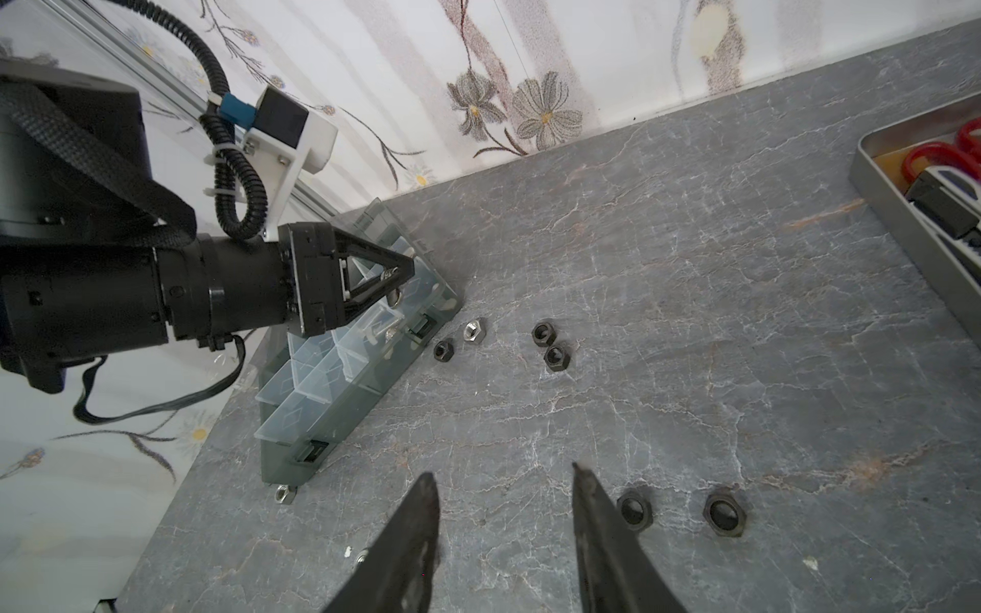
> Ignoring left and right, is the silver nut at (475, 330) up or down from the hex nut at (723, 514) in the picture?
up
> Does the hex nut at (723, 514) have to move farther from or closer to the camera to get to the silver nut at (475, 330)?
farther
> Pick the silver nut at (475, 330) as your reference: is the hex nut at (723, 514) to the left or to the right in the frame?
right
